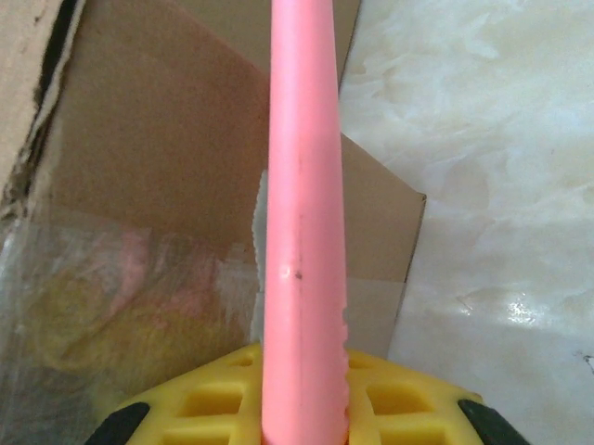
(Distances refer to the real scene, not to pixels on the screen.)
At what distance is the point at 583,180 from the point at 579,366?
0.242ft

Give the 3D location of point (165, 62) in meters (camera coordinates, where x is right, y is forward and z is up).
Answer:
(-0.024, 0.065, 0.030)

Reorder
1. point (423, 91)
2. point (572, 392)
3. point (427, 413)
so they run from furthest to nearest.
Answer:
point (423, 91) > point (572, 392) > point (427, 413)

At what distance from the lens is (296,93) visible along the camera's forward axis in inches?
2.34

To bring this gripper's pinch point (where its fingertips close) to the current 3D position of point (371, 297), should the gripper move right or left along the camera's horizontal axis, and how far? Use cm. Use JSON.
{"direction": "right", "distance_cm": 3.1}

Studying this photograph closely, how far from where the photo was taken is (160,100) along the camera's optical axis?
66 mm

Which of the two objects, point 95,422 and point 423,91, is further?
point 423,91

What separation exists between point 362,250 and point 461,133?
88 millimetres

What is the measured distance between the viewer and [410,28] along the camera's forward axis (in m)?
0.203

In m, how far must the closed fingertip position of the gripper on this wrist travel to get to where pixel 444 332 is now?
0.102

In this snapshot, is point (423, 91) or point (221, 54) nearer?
point (221, 54)

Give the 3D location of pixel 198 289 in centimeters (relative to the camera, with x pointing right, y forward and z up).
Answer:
(-2.1, 7.8, -1.4)

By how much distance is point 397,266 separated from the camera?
170 mm

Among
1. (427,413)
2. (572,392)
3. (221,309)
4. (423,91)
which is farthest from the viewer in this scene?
(423,91)

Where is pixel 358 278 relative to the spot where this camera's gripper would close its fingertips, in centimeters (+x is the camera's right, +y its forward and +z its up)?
(2.3, 4.9, 1.5)

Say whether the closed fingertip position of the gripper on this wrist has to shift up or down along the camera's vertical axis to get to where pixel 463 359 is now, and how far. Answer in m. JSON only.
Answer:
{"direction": "down", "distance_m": 0.024}

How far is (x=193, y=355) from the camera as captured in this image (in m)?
0.079

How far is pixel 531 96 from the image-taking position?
0.535 ft

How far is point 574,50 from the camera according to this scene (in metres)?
0.157

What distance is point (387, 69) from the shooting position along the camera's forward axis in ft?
0.679

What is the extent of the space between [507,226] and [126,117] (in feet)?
0.518

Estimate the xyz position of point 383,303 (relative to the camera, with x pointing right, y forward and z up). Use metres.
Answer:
(0.039, 0.166, -0.035)

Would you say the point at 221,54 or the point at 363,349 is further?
the point at 363,349

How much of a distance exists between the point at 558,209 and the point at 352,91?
0.412ft

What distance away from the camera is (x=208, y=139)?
0.075m

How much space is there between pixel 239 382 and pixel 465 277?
5.13 inches
